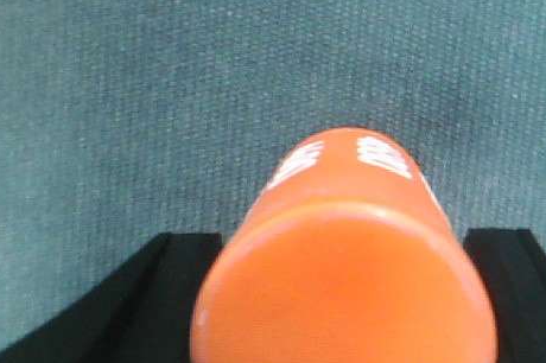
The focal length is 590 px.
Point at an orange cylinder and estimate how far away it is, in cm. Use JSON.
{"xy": [343, 304], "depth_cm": 7.9}
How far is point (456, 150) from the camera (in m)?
0.17
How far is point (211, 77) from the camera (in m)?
0.17
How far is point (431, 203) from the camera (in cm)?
10.6
